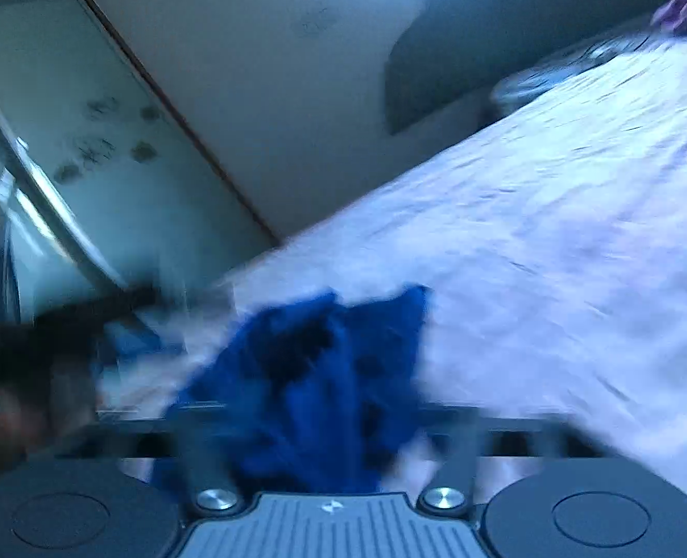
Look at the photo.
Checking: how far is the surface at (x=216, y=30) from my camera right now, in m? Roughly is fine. ~1.30 m
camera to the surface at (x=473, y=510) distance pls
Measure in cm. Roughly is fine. ~5 cm
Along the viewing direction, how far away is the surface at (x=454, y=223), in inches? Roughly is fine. ~15 in
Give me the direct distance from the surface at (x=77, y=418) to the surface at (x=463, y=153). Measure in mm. ~590 mm
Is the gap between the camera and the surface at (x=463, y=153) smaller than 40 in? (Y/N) Y
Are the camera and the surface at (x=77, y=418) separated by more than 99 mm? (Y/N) Y
